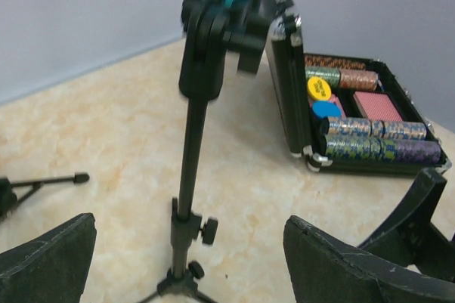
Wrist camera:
To grasp the tripod stand at x=217, y=37, the jaws have to slide right.
Along where the gripper points, the separation between its tips and the tripod stand at x=217, y=37 is 5 centimeters.
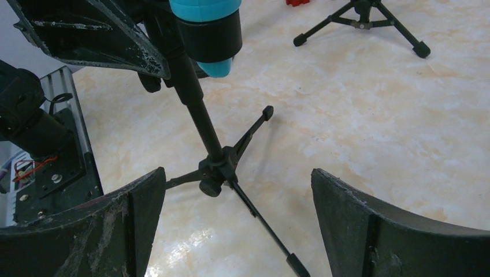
To grasp the tripod stand at x=388, y=22, the jaws have to slide right.
Along where the gripper points, the separation between its tips and the tripod stand at x=388, y=22 is 29 centimeters.
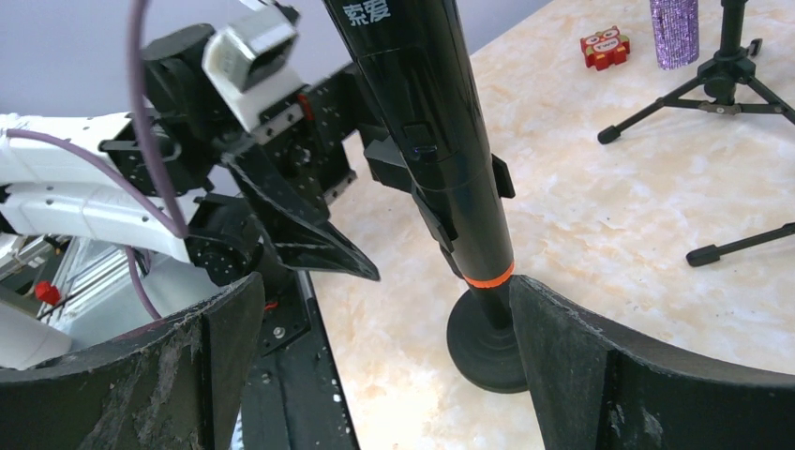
To grasp the purple mic, the jaws have to slide right.
Along where the gripper points, the separation between its tips and the tripod stand at x=727, y=70 is 26 centimeters.
